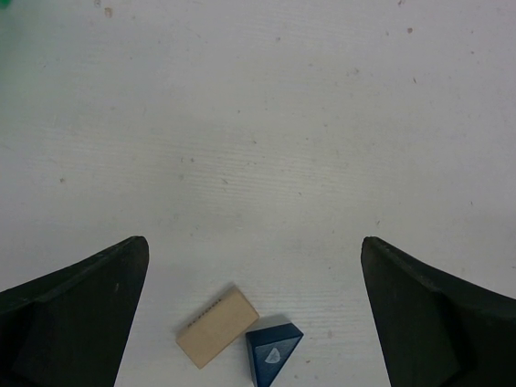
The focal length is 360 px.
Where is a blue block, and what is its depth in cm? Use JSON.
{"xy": [271, 346], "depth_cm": 26.3}
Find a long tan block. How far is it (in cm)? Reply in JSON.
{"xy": [231, 315], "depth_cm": 27.2}
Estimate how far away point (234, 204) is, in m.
0.29
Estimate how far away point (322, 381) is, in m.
0.30
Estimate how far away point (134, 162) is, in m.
0.27
